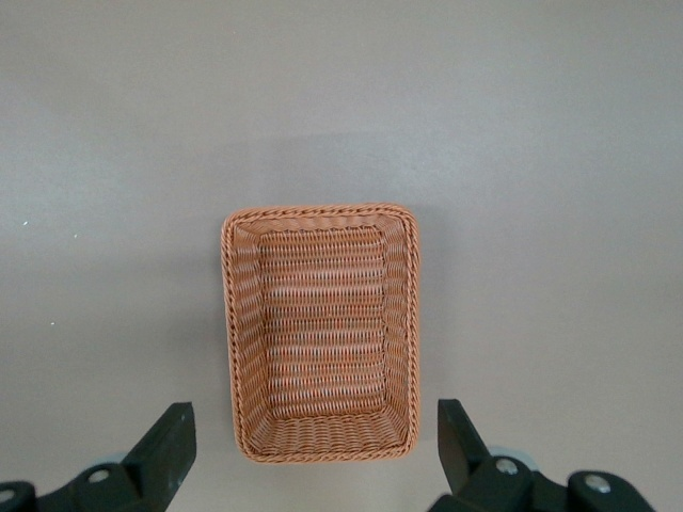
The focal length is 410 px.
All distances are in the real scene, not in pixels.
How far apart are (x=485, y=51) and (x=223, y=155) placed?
370mm

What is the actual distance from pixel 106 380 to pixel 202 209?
28.6 centimetres

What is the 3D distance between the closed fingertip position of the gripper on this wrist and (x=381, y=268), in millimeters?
410

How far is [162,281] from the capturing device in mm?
573

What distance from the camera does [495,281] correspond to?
1.889 ft

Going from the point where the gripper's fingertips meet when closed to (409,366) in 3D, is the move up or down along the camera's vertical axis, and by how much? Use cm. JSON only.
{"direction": "down", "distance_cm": 7.9}

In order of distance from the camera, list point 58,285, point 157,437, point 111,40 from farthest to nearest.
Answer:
point 58,285 → point 111,40 → point 157,437

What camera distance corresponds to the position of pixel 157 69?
538mm

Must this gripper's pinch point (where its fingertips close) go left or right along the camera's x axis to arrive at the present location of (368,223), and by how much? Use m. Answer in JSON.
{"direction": "right", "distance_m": 0.043}

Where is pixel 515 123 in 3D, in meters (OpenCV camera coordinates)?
(0.229, -0.179, 0.547)

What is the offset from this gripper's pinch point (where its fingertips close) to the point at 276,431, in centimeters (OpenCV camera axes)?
(-8.3, 18.2, 40.9)

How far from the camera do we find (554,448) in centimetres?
60.7

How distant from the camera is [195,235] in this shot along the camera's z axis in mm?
566

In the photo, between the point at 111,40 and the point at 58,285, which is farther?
the point at 58,285

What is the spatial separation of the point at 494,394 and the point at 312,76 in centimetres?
51.2

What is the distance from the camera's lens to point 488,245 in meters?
0.57

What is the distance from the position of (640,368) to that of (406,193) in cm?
42.7

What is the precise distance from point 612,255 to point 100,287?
71.5cm

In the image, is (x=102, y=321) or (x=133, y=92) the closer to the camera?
(x=133, y=92)

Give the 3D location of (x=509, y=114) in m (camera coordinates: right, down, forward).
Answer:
(0.220, -0.190, 0.546)

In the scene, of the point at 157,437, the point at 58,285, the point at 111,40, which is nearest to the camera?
the point at 157,437

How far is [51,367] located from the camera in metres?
0.59

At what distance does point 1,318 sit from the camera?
1.888ft

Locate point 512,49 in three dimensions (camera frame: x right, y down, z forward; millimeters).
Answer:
(220, -272, 534)

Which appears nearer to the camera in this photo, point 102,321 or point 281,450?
point 281,450

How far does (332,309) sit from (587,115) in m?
0.43

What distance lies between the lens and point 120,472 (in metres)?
0.11
